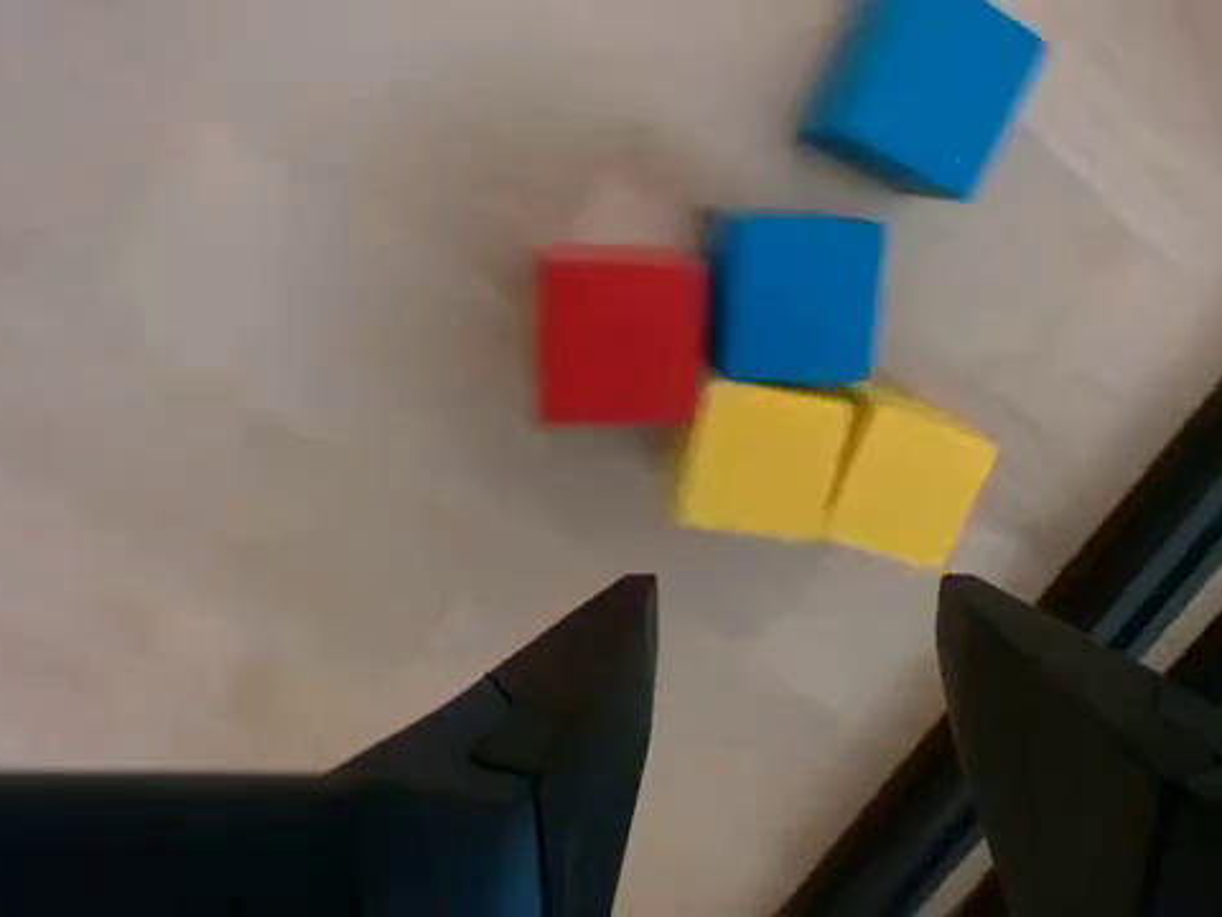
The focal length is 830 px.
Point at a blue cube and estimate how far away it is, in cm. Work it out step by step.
Position in the image: (798, 296)
Edge pixels: (709, 297), (879, 303)
Apparent size = √((879 − 709)² + (303 − 297)²) = 170 px
True size ≈ 3.2 cm
Distance from the camera = focal length × true size / apparent size = 830 × 3.2 / 170 = 15.6 cm
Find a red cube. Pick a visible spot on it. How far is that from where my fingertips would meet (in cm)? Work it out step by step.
Where the fingertips would meet: pixel (797, 605), depth ≈ 10.9 cm
Red cube: pixel (619, 334), depth ≈ 14.6 cm
Forward = object depth − fingertip depth = 14.6 − 10.9 = 3.7 cm
Right of the fingertips ≈ -2.8 cm
Down from the fingertips ≈ -4.1 cm
Straight-line distance = √(forward² + right² + down²) = √(3.7² + (-2.8)² + (-4.1)²) = 6.2 cm
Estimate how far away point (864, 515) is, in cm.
16.6
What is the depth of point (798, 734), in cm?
22.1
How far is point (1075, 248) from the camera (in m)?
0.189
